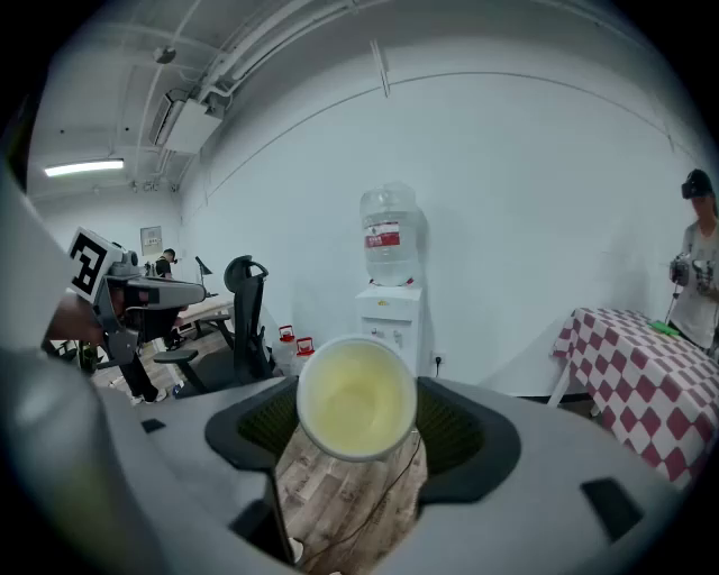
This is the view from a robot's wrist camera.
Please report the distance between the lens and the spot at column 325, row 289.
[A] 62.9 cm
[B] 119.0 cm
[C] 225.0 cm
[B] 119.0 cm
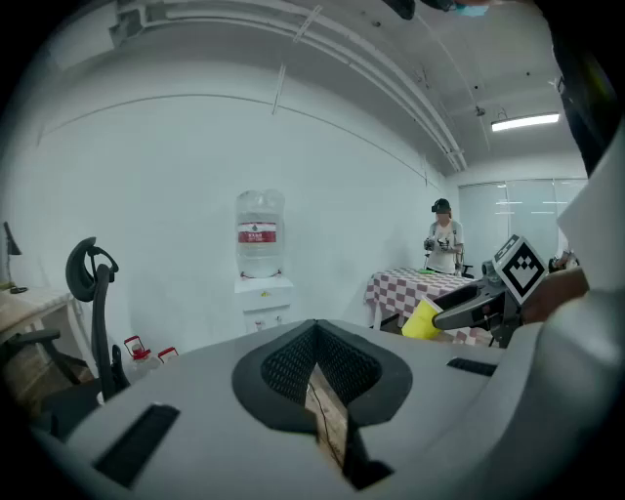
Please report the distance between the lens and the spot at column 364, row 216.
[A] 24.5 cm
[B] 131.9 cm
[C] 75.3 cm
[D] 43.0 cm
[B] 131.9 cm
